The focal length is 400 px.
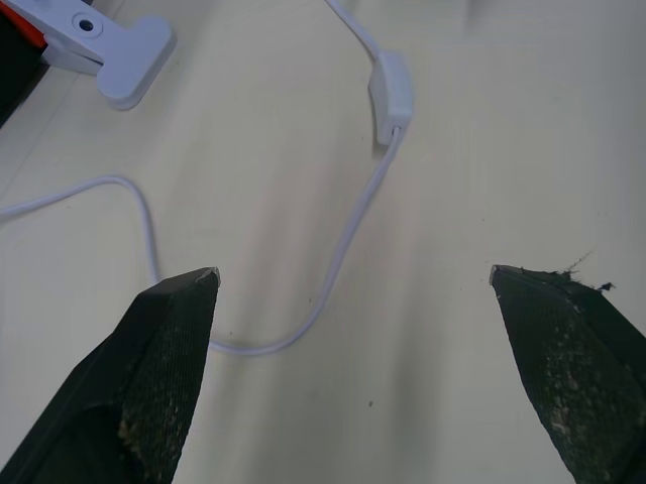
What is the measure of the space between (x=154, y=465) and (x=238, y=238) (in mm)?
167

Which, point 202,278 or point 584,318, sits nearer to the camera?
point 584,318

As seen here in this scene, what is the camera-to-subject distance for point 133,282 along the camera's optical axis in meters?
0.22

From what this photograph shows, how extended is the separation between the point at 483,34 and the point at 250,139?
16.5 centimetres

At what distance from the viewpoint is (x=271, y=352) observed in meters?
0.20

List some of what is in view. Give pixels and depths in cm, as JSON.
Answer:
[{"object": "switch", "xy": [391, 93], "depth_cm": 20.7}]

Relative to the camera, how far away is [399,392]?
7.39 inches

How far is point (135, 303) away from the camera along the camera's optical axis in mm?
76

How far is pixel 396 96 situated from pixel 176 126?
0.14 metres

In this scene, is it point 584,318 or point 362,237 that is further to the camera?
point 362,237

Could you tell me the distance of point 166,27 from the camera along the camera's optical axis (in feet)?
0.92

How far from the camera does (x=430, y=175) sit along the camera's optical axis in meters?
0.23

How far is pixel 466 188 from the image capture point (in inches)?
8.62

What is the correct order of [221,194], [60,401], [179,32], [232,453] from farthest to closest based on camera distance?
[179,32], [221,194], [232,453], [60,401]

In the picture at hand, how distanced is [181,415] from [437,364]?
0.466 feet

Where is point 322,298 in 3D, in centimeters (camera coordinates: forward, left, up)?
(20.7, 0.0, -2.9)

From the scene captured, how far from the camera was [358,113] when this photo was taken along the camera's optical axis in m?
0.25

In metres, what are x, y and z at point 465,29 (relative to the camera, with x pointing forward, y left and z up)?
(0.257, -0.093, 0.140)
